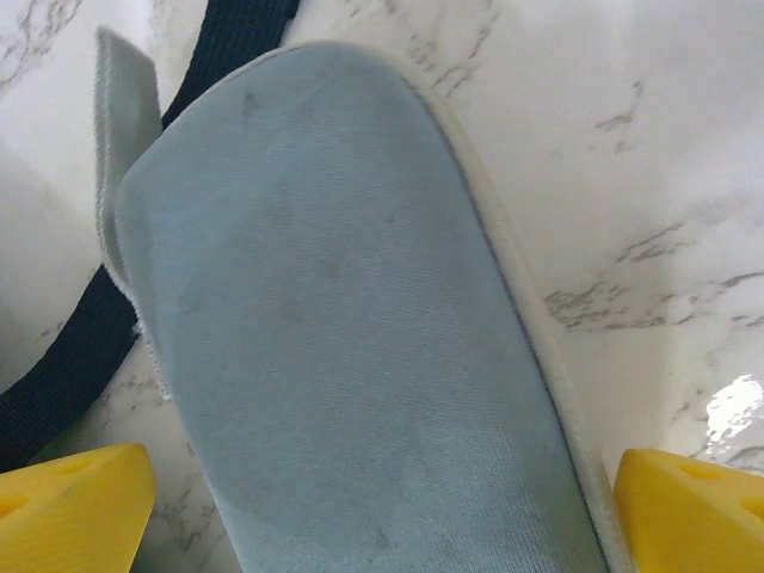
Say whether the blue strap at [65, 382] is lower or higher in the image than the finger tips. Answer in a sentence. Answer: The blue strap at [65, 382] is higher in the image.
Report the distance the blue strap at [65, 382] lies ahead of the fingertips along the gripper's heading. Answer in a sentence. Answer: Only counting the approach direction, the blue strap at [65, 382] is forward of the fingertip plane by 5.8 cm.
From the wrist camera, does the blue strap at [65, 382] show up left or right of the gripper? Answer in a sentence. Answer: To line up with the blue strap at [65, 382], the gripper must shift left.
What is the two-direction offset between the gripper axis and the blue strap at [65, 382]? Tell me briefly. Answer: Go 10.7 cm to the left and 2.1 cm down.
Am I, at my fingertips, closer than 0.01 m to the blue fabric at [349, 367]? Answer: Nope
